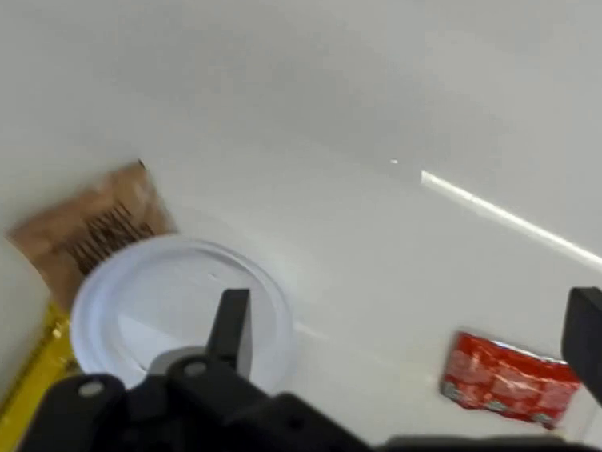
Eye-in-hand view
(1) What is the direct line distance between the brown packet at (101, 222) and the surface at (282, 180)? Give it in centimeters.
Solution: 7.7 cm
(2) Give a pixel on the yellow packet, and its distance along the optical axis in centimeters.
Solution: (26, 389), 25.7 cm
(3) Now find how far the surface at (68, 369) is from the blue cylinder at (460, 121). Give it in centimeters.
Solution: This image doesn't seem to have a blue cylinder in it.
